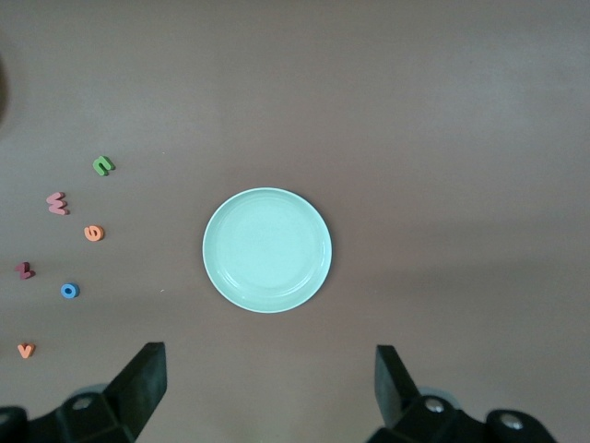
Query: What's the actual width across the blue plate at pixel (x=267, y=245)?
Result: 19.7 cm.
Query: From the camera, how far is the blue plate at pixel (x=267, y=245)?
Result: 56.4 cm.
